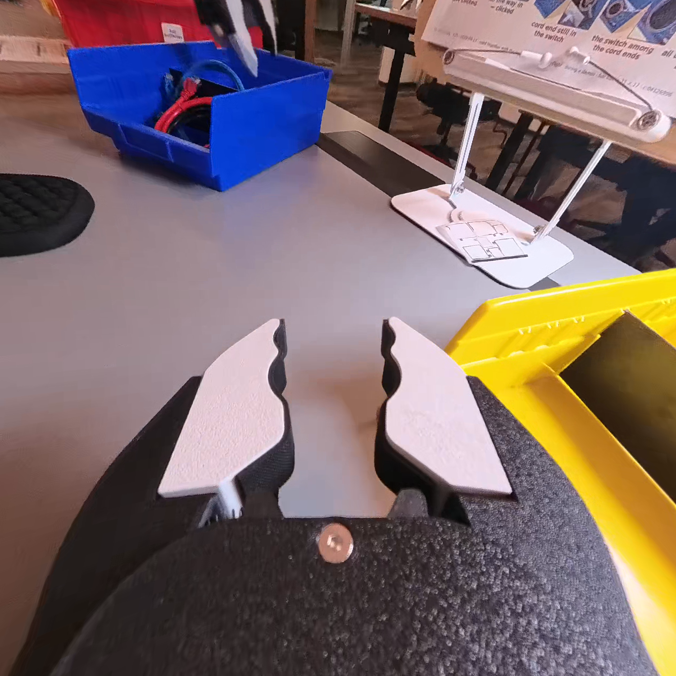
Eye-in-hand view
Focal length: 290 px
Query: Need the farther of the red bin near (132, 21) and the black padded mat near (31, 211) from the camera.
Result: the red bin
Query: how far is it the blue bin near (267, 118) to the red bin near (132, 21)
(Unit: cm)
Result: 49.9cm
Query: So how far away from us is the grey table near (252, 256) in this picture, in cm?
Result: 30.7cm
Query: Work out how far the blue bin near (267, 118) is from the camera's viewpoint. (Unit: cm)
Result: 38.6cm
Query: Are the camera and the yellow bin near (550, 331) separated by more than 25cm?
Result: no
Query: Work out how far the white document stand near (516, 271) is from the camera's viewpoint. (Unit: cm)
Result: 35.1cm
